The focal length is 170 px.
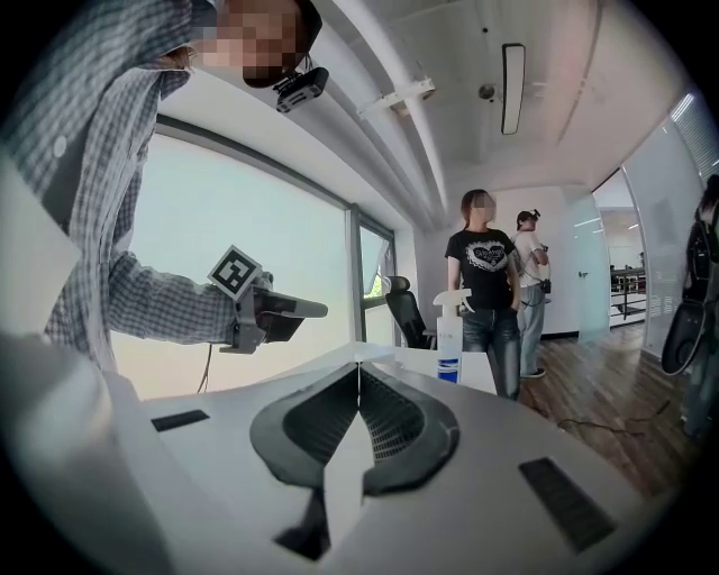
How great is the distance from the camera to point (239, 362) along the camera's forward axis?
2.298ft

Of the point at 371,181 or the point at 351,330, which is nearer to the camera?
the point at 371,181

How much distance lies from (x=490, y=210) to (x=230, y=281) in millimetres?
1188

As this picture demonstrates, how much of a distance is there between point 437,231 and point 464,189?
0.966m

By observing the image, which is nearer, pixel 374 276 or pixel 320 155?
pixel 320 155

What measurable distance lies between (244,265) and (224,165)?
36.10 inches

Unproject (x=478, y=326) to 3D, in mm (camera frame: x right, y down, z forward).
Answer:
(634, 232, 806)

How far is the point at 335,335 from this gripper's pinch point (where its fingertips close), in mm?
1260

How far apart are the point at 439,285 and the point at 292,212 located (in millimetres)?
2585

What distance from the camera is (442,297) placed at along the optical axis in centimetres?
38.7

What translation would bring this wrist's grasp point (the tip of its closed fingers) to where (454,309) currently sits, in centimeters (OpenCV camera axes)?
(22.8, 0.8, 26.5)

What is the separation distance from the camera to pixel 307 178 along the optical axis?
1021mm

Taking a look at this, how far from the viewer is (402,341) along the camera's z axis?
85.06 inches

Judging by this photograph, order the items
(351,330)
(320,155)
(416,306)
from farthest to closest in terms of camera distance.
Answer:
1. (416,306)
2. (351,330)
3. (320,155)

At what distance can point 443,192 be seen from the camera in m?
1.647

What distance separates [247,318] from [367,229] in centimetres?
170.6

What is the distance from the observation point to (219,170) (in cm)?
63.0

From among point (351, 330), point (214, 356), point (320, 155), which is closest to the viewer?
point (214, 356)

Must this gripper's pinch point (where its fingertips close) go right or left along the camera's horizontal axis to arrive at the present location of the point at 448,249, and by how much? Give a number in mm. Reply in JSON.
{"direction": "right", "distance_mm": 544}

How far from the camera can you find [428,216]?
2.327 m

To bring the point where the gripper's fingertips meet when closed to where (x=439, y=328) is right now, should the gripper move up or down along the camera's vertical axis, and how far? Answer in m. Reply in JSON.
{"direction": "down", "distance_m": 0.056}

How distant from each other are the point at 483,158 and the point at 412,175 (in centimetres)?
238.8

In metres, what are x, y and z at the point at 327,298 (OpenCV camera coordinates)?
(-0.253, 0.110, 1.258)

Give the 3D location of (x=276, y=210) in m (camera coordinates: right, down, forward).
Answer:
(-0.519, -0.450, 0.939)

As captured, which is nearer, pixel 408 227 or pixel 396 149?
pixel 396 149

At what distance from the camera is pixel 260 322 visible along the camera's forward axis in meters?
0.249

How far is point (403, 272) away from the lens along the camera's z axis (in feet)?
7.056
